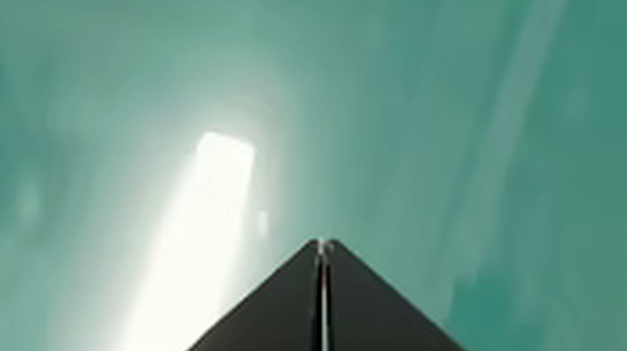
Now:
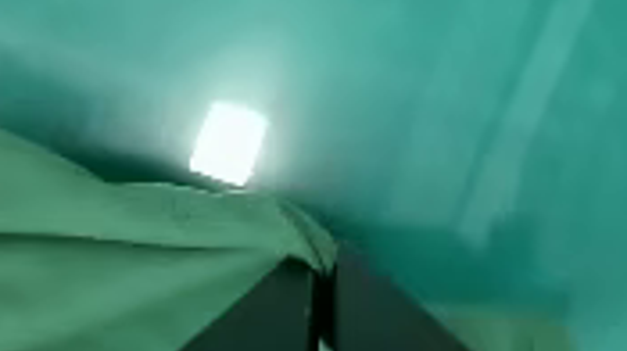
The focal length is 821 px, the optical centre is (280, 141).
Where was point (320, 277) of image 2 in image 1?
on the gripper
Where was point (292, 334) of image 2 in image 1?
on the gripper
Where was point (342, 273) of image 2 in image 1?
on the gripper
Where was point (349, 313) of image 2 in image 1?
on the gripper
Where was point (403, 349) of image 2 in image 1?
on the gripper
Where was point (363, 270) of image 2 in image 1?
on the gripper
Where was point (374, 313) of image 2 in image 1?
on the gripper
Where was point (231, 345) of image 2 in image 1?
on the gripper
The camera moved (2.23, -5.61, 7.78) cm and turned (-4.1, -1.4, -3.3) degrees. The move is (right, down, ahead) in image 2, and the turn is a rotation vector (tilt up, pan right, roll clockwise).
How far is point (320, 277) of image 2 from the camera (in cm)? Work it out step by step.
In image 1: it moves with the camera, so can't triangulate
Depth by eye ≈ 14.9 cm
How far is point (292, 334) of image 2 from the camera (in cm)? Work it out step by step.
In image 1: it moves with the camera, so can't triangulate
Depth by eye ≈ 12.2 cm
